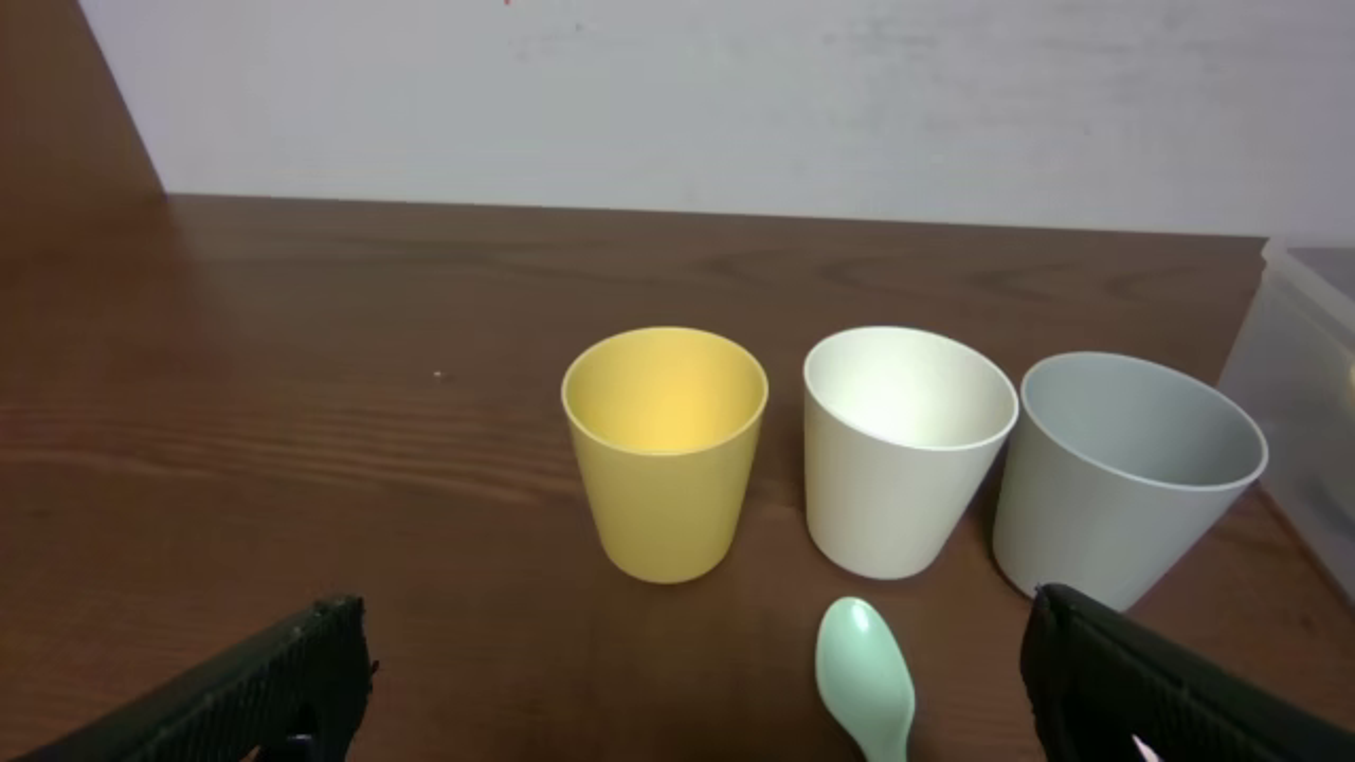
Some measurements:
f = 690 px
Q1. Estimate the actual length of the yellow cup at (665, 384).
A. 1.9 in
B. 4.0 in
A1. B. 4.0 in

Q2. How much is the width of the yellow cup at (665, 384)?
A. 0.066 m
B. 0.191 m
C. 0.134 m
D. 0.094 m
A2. A. 0.066 m

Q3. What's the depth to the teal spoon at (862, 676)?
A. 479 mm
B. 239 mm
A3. B. 239 mm

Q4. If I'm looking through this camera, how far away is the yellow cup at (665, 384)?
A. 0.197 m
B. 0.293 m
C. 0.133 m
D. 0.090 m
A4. B. 0.293 m

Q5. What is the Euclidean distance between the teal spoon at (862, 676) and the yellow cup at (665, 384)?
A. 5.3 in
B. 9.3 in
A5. A. 5.3 in

